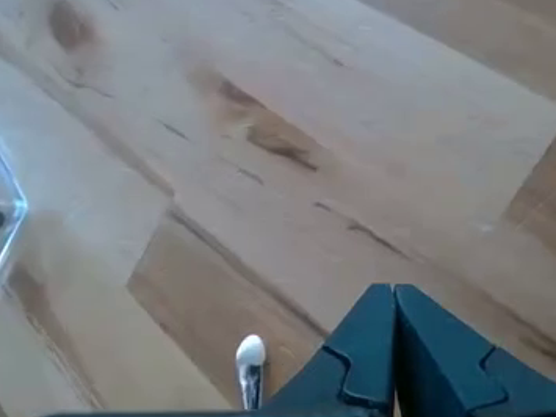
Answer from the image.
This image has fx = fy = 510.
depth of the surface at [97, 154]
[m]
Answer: 0.222 m.
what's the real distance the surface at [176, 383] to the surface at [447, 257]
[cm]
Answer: That's roughly 11.0 cm.
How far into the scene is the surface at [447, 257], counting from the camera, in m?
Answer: Depth: 0.138 m.
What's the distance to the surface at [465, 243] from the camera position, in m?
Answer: Roughly 0.135 m from the viewpoint.
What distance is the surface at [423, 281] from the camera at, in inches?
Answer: Somewhere near 5.6 in.
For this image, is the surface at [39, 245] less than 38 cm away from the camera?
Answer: yes
